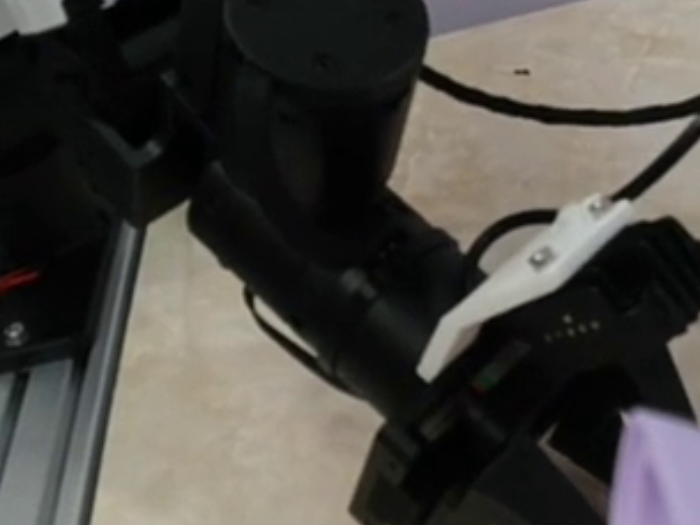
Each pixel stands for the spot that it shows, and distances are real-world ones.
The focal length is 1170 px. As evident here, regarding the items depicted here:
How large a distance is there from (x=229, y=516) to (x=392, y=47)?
205 millimetres

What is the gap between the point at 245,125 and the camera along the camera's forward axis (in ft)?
1.064

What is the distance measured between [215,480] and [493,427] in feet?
0.546

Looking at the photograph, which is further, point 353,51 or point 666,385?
point 666,385

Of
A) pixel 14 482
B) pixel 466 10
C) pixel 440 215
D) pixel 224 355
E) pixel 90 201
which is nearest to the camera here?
pixel 14 482

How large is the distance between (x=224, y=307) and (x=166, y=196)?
172mm

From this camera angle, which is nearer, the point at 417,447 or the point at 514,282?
the point at 514,282

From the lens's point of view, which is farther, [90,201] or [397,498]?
[90,201]

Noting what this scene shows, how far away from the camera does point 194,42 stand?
0.345 meters

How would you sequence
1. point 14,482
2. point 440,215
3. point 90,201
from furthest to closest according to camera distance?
point 90,201
point 440,215
point 14,482

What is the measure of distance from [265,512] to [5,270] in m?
0.249

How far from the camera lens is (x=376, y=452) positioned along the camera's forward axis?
33.3cm

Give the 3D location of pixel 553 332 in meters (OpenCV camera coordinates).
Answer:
(0.052, 0.018, 0.295)

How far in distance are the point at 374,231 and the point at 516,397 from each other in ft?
0.228

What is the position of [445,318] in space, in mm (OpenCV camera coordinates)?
(26, 16, 326)

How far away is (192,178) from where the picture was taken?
1.275 ft

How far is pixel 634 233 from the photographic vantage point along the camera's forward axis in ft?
0.901

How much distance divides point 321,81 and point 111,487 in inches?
9.13

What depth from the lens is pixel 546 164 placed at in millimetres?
588

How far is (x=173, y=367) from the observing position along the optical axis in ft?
1.726

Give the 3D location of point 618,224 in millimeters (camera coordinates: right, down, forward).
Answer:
(65, -9, 281)

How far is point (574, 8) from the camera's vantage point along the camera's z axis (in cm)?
74.6

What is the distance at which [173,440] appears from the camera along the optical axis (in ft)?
1.583
